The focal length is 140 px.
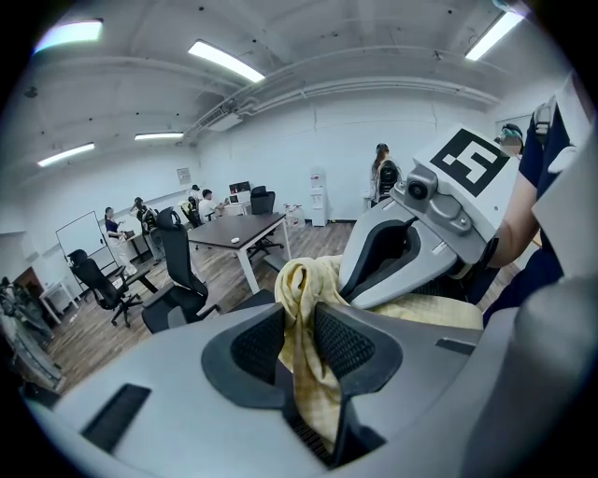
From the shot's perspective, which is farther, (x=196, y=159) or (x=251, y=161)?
(x=196, y=159)

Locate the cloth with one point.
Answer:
(307,279)

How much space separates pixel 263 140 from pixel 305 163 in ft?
4.515

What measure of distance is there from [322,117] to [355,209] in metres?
2.284

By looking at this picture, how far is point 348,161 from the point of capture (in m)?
2.833

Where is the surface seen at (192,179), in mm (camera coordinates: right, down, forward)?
(-4001, -2151, 4311)

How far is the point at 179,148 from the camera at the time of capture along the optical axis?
357.9cm

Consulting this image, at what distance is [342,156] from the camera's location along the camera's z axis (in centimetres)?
283.6

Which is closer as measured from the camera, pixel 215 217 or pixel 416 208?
pixel 416 208

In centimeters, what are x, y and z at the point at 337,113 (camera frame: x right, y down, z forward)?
(81.8, -272.0, 245.5)

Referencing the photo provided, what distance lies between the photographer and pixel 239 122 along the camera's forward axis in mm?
3223

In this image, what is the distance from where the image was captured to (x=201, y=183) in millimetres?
4651

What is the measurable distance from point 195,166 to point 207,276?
4666mm

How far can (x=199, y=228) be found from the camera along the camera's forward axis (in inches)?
66.75

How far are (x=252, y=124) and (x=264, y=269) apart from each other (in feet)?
12.513

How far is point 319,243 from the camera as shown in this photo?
2.699 meters

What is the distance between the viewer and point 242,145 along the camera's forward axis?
11.536 ft

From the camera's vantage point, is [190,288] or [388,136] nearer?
[190,288]
